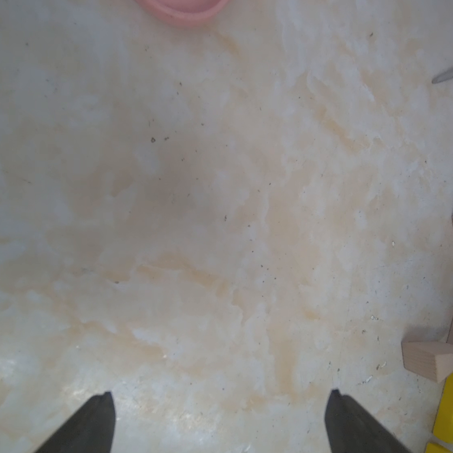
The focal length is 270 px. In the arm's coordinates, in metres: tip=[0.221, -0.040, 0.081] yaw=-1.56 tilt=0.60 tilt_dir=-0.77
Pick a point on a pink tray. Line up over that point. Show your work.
Pink tray: at (185, 9)
Where the gripper would land: (157, 330)
Gap right in the picture ≈ 0.016 m
Gap up in the picture ≈ 0.165 m
Picture right, in the arm's axes = (cos(yaw), sin(yaw)) = (cos(-1.56), sin(-1.56)) = (0.011, -1.000)
Picture up, in the arm's axes = (-sin(yaw), cos(yaw)) = (1.000, 0.011)
Move = gap right · picture right + gap up · picture up = 0.016 · (0.011, -1.000) + 0.165 · (1.000, 0.011) = (0.165, -0.014) m
Target = tip + move = (0.221, -0.040) + (0.165, -0.014) = (0.386, -0.054) m
Length of the move = √(0.165² + (-0.014)²) = 0.166 m
Lined up before the move (within 0.02 m)? 0.166 ≥ 0.02, so no
